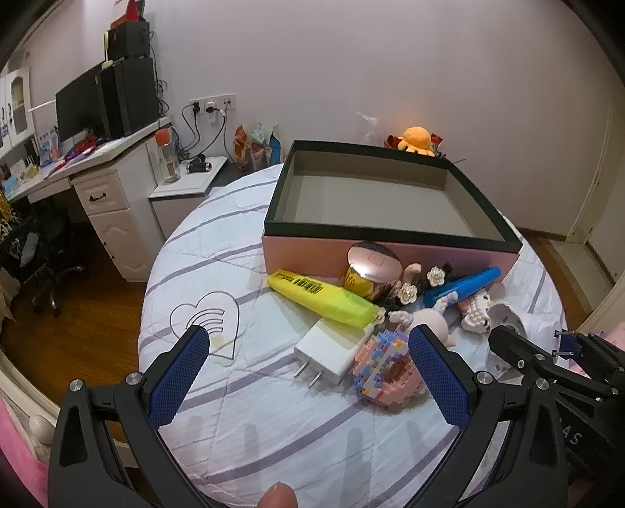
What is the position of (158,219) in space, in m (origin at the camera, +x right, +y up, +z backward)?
(-0.726, 0.184, -1.008)

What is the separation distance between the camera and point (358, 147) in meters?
0.363

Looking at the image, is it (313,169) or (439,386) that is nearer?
(439,386)

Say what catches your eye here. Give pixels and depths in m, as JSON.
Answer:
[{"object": "yellow highlighter", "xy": [322, 297], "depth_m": 0.176}, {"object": "white charger", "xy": [332, 353], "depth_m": 0.156}, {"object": "tablecloth", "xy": [273, 421], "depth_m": 0.134}, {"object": "pink-and-lilac brick toy", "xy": [385, 367], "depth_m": 0.138}]

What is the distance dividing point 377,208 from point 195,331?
286mm

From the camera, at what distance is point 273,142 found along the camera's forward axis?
40.15 inches

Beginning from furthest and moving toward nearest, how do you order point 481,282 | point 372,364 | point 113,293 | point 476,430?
point 113,293 → point 481,282 → point 372,364 → point 476,430

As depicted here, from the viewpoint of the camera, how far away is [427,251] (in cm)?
20.2

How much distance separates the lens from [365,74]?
889 mm

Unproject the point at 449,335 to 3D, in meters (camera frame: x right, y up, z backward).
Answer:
(0.130, -0.071, -0.183)

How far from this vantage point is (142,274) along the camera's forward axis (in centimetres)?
105.3

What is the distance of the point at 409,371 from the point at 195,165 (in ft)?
3.912

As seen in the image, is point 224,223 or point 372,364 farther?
point 224,223

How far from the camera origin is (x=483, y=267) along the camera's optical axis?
214mm

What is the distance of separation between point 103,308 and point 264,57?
5.092 ft

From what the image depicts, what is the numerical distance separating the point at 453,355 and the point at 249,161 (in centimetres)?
120.9

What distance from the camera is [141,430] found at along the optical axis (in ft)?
0.134

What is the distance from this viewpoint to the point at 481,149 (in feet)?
3.598
